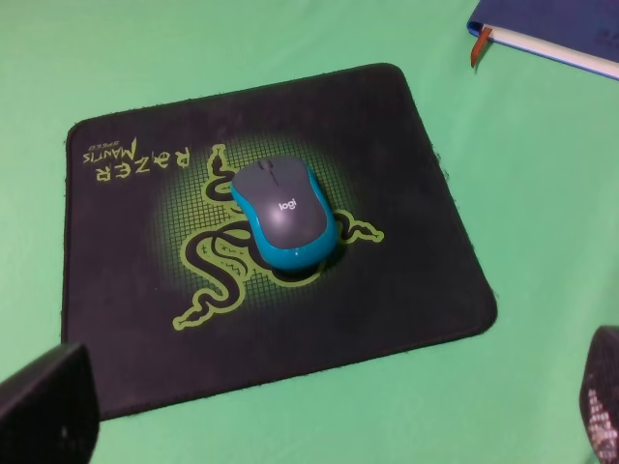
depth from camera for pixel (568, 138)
It's 42.6 centimeters away.
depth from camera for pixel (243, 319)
It's 36.5 centimeters away.
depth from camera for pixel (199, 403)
It's 34.1 centimeters away.
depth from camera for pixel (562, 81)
It's 45.2 centimeters away.
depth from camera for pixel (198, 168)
It's 43.0 centimeters away.
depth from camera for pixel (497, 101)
It's 44.6 centimeters away.
